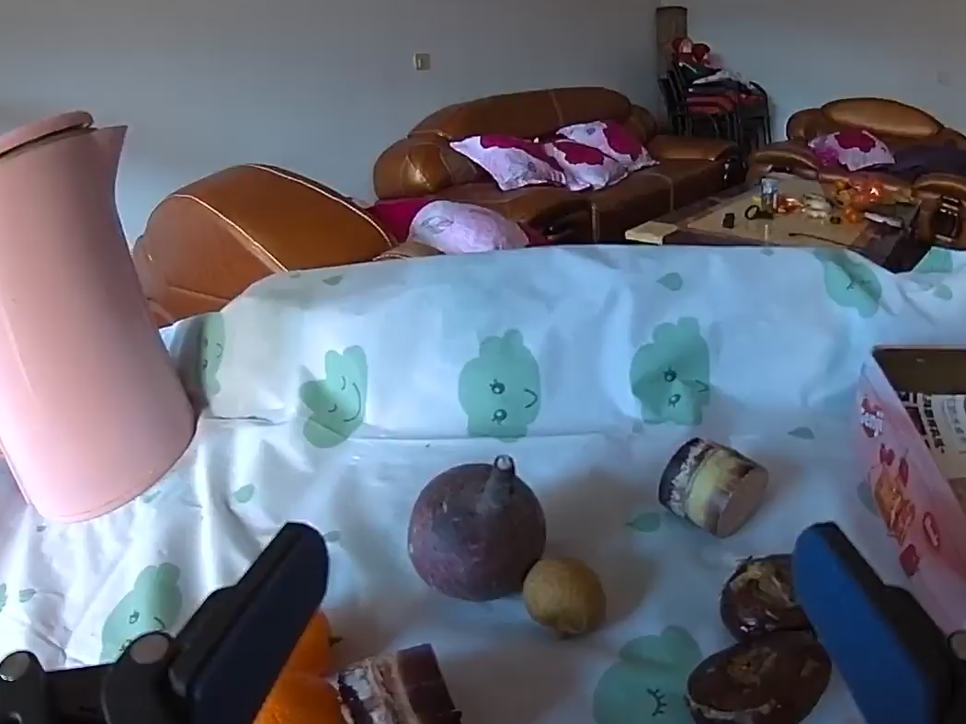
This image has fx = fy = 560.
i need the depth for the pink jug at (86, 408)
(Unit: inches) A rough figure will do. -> Approximately 9 inches.
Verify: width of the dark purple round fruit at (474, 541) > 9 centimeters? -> No.
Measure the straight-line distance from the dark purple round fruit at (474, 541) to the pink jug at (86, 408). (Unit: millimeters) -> Approximately 238 millimeters.
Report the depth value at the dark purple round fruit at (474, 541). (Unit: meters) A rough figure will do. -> Approximately 0.18 meters.
